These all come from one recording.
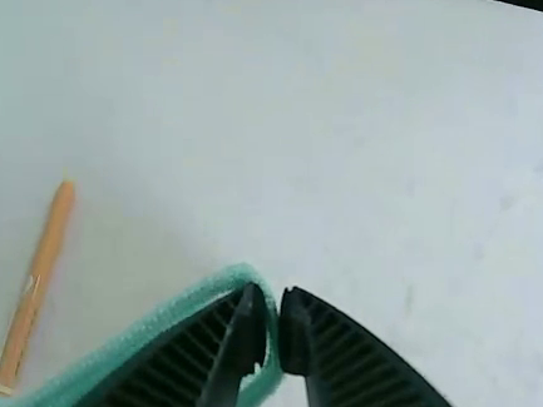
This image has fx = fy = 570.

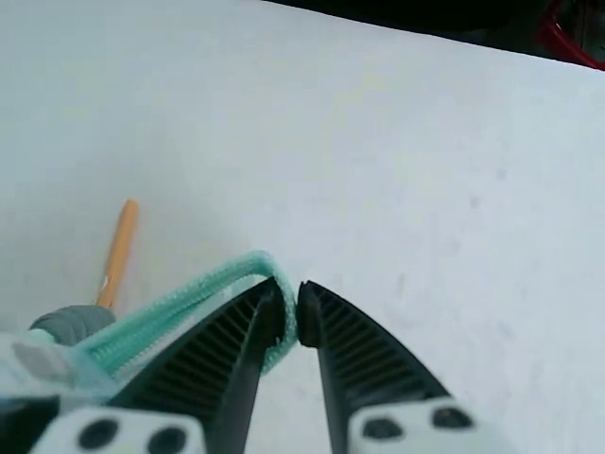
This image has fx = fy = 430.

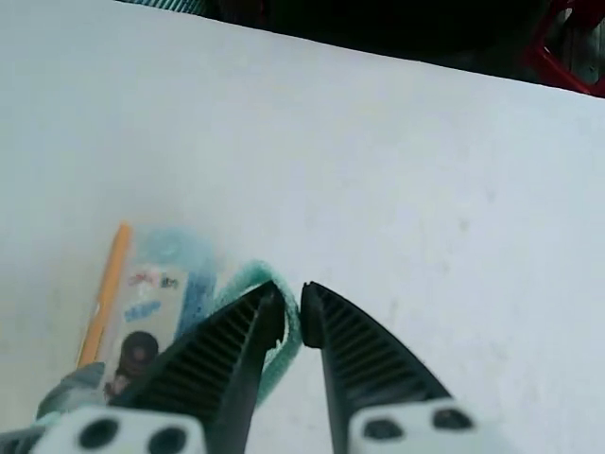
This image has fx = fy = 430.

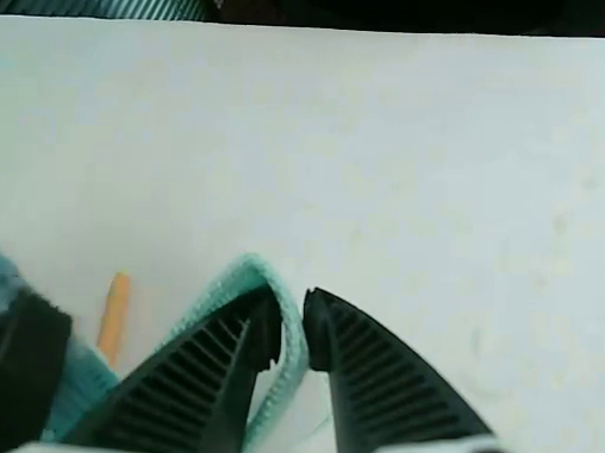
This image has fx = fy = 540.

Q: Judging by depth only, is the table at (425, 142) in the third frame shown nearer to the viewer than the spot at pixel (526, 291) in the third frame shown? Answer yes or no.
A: no
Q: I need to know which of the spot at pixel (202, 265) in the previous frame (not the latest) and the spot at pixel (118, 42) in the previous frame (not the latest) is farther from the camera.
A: It would be the spot at pixel (118, 42) in the previous frame (not the latest).
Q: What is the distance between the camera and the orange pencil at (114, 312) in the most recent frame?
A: Maybe 31.3 centimetres.
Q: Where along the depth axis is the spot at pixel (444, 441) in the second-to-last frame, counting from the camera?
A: 6.9 centimetres.
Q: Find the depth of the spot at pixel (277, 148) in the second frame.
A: I'd estimate 36.3 centimetres.
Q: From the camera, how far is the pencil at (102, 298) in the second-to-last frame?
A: Maybe 33.9 centimetres.
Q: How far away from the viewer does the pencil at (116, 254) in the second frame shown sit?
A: Roughly 33.5 centimetres from the viewpoint.
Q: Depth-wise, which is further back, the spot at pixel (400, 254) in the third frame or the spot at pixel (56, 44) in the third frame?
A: It's the spot at pixel (56, 44) in the third frame.
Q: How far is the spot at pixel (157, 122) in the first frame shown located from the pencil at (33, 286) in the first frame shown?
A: 12.7 centimetres or so.
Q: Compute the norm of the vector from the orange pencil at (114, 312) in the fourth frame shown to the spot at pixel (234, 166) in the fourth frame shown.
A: Straight line: 11.3 centimetres.
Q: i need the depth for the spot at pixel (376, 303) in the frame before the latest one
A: Maybe 32.9 centimetres.
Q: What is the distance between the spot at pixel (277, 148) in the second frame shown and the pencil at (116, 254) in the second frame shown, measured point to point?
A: I'd say 15.3 centimetres.
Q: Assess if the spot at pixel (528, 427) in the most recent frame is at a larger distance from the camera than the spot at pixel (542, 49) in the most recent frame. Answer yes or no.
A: no
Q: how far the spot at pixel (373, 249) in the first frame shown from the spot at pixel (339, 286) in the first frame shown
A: My estimate is 3.0 centimetres.
